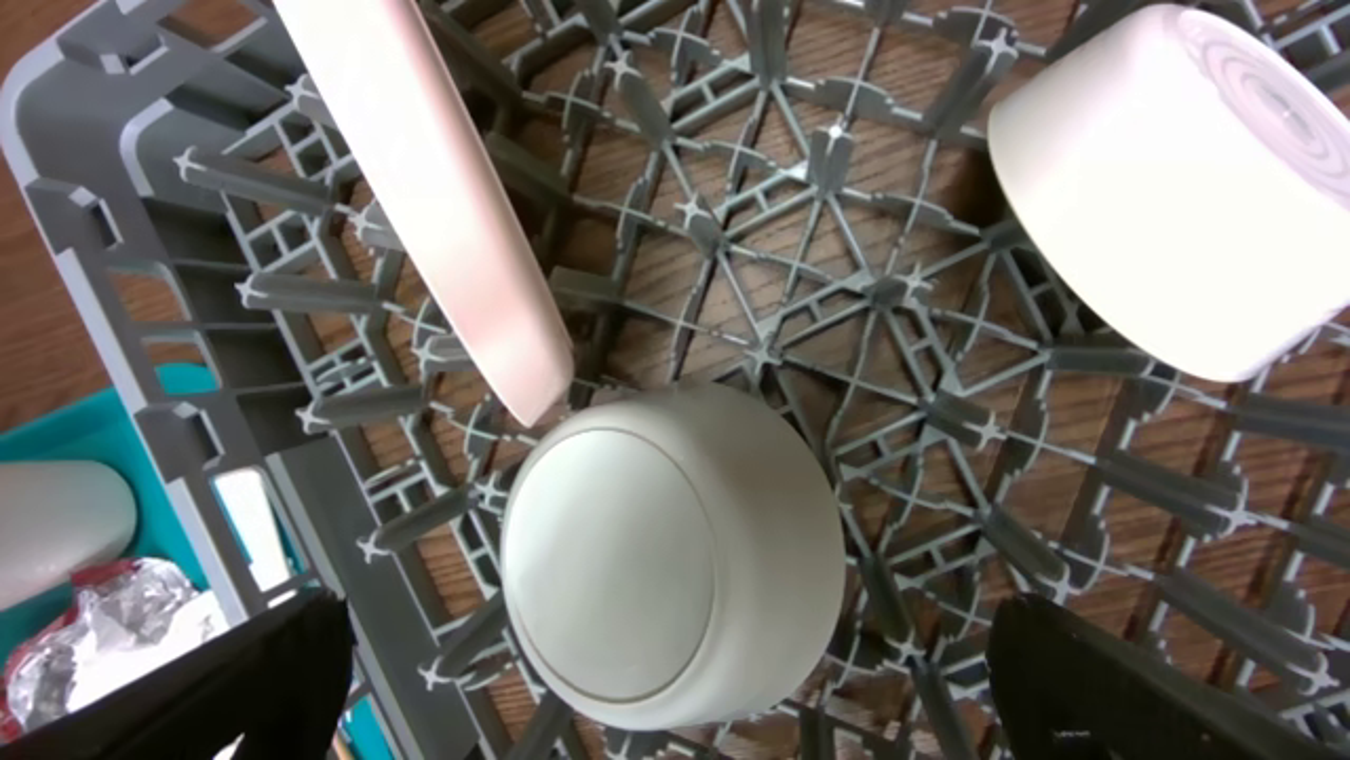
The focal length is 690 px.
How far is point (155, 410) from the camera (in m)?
0.255
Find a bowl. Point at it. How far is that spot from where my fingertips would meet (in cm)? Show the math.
Where the fingertips would meet: pixel (667, 628), depth: about 9.5 cm
Bowl: pixel (671, 554), depth: about 19.2 cm
Ahead = object depth - fingertip depth = 19.2 - 9.5 = 9.7 cm
Right of the fingertips: about 0.1 cm
Down from the fingertips: about 1.5 cm
Straight-line distance = sqrt(ahead^2 + right^2 + down^2) = sqrt(9.7^2 + 0.1^2 + 1.5^2) = 9.8 cm
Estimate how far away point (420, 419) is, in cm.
32.8
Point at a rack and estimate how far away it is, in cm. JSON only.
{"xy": [193, 235], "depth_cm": 30.9}
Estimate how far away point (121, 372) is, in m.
0.253
